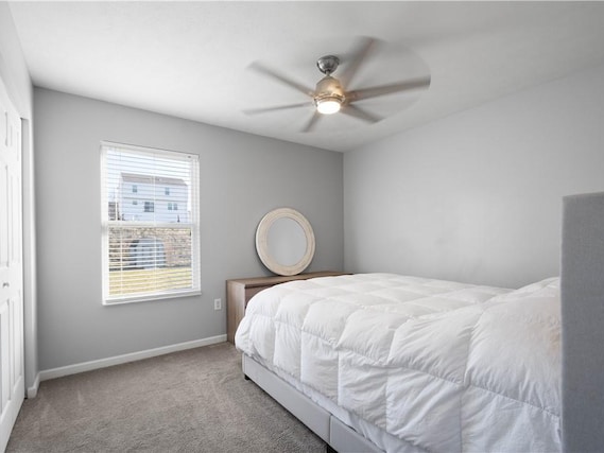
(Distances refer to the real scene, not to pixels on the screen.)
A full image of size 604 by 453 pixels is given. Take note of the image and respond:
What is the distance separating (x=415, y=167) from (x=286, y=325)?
264 cm

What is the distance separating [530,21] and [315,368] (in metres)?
2.41

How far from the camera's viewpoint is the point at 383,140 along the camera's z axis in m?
4.39

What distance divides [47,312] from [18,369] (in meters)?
0.66

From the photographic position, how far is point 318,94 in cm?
225

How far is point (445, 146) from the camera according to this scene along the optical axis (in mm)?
3675

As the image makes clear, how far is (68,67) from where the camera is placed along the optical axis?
248 centimetres

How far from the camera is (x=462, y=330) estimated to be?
56.1 inches

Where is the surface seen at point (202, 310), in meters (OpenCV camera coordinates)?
(-1.08, 0.91, 3.67)

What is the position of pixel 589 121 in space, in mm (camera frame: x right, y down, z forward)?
(2215, -809, 2673)

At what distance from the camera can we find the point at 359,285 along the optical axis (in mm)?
2801

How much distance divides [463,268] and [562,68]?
189 cm

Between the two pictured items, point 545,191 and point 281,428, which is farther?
point 545,191

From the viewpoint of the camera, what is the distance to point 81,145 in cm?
299

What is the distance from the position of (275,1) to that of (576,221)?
1.77 metres

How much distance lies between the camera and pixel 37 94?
9.15ft

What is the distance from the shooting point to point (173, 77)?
2687 mm

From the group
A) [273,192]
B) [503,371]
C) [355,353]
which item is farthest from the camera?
[273,192]

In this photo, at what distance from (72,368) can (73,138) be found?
6.56ft

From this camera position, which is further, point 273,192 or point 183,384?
point 273,192

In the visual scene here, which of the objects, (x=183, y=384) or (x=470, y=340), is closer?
(x=470, y=340)

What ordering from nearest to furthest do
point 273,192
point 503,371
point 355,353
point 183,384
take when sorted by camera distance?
1. point 503,371
2. point 355,353
3. point 183,384
4. point 273,192

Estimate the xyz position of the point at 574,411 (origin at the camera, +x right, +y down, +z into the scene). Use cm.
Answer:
(73, 49, 93)
